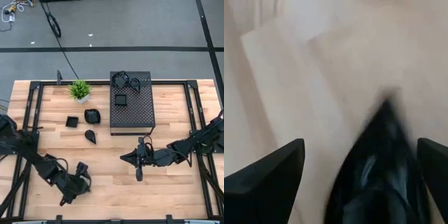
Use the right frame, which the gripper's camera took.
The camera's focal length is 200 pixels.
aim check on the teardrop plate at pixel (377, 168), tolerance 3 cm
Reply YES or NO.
YES
